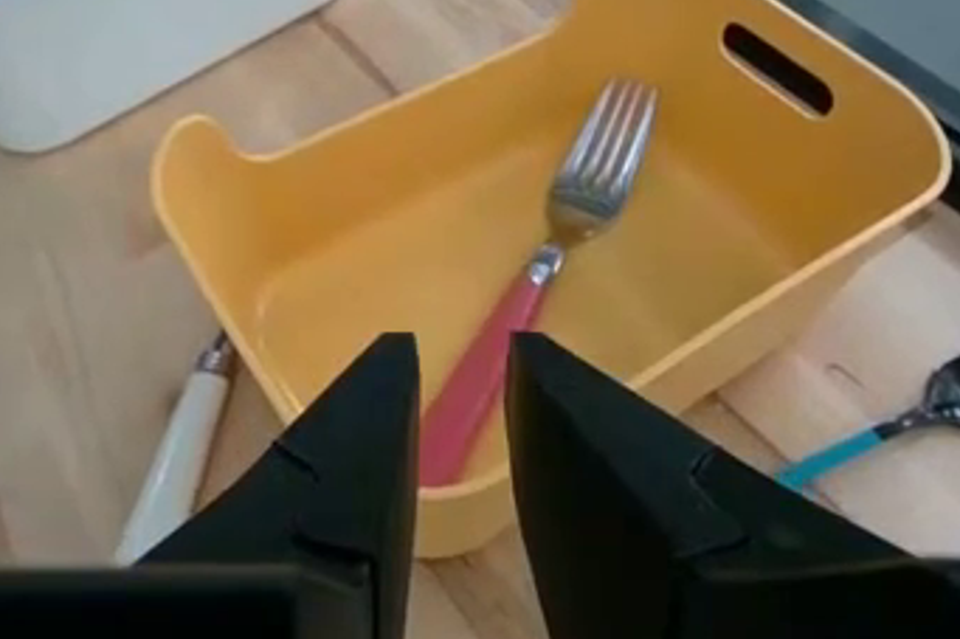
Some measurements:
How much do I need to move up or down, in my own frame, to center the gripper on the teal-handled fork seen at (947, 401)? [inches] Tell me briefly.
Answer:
Around 3.7 in down, I think.
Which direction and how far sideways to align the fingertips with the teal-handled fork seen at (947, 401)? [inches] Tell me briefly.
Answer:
Around 6.3 in to the right.
